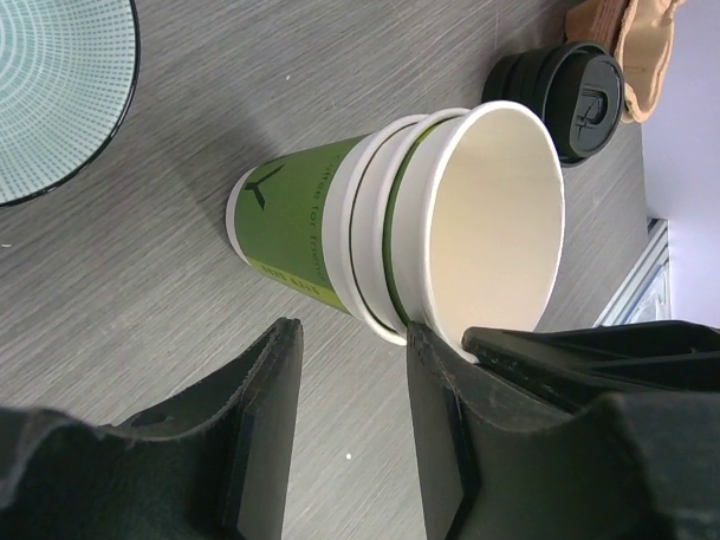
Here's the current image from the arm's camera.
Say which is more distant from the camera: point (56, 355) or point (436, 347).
point (56, 355)
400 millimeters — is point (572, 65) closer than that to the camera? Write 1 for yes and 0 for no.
1
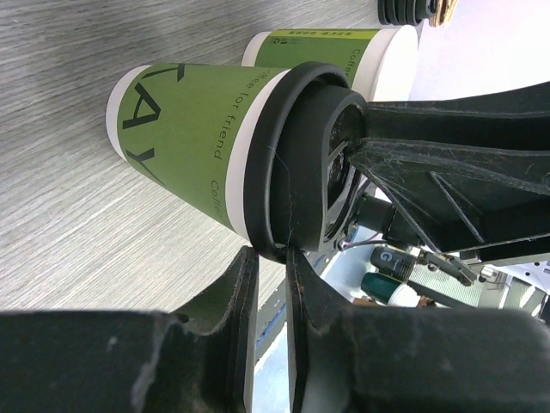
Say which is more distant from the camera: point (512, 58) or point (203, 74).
point (512, 58)
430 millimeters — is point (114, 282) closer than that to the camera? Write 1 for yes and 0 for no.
1
